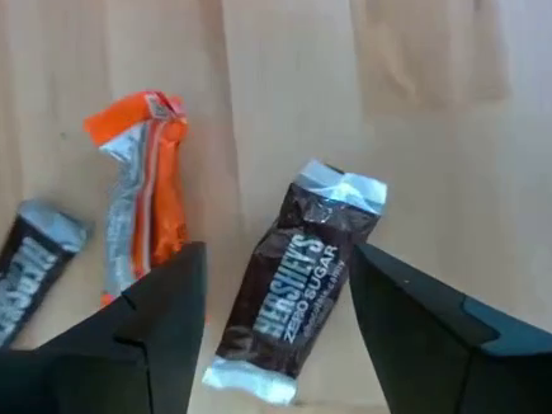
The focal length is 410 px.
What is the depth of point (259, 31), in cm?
14.3
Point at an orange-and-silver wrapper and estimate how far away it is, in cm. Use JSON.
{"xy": [138, 130], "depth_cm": 13.5}
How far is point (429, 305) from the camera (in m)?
0.070
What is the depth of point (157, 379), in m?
0.066
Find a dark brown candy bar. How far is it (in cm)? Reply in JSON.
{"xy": [296, 276], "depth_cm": 12.4}
